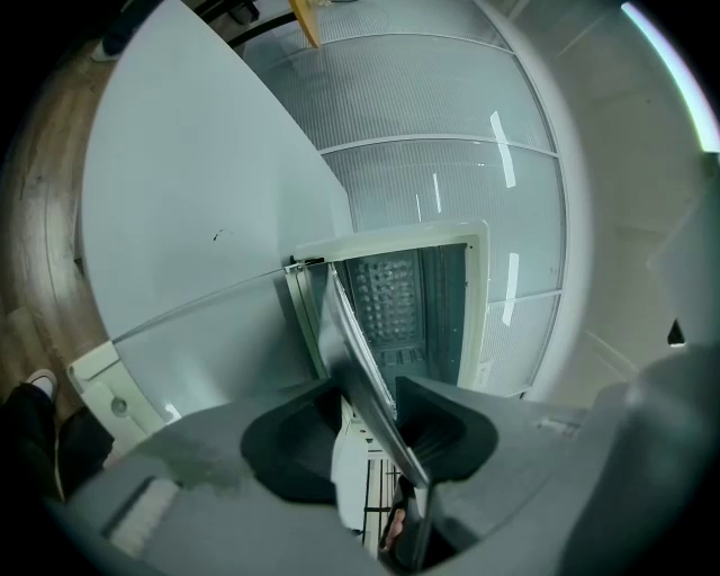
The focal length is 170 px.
Input: how far away is the spot at (453, 194) from the camera in this shot
A: 1.334 m
B: 0.328 m
C: 0.523 m
D: 0.835 m
Output: D
Input: I'd like the distance from the camera to the spot at (270, 281).
A: 0.098 m
B: 0.184 m
Output: B
Input: Which is the more faraway one, the spot at (452, 315) or the spot at (279, 352)?
A: the spot at (279, 352)
B: the spot at (452, 315)
Output: B
Input: Along the viewing direction, how far away is the spot at (356, 434)?
A: 0.307 m
B: 0.161 m
C: 0.085 m
Output: A
Input: Tell me how far it is between the spot at (356, 434) and the spot at (453, 194).
A: 0.793 m
B: 1.162 m
C: 1.704 m
D: 2.499 m
Output: B
